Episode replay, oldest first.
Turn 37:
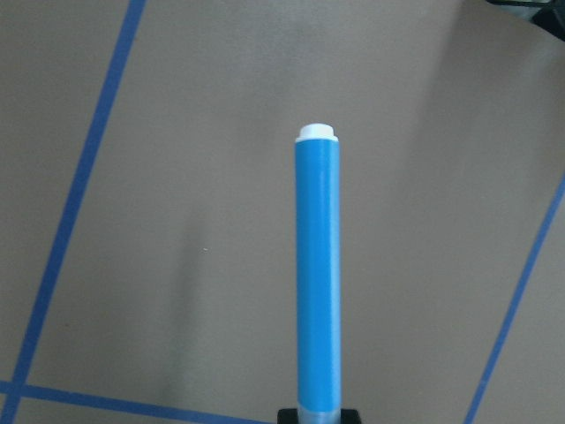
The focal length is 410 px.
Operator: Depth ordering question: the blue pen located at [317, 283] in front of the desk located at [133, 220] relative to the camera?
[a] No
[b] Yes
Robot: b
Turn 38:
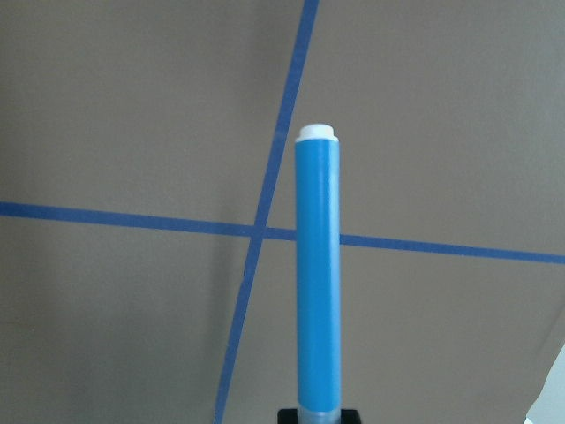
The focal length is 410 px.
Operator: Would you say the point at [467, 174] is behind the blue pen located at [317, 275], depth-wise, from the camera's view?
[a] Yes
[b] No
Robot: a
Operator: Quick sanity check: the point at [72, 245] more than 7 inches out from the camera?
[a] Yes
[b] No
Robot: a
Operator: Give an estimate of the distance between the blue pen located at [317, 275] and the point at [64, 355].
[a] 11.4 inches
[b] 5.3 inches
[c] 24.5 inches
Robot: a
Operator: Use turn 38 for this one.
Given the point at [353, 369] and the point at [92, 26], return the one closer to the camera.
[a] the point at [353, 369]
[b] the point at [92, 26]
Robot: b
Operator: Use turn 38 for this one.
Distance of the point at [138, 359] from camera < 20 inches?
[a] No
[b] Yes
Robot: b
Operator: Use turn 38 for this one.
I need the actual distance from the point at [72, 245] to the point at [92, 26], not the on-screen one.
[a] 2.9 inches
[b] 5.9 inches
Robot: b
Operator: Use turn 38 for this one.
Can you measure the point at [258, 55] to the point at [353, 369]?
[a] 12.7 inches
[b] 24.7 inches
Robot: a
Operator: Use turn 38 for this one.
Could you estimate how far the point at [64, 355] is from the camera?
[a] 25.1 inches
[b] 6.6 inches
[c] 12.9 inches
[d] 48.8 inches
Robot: c
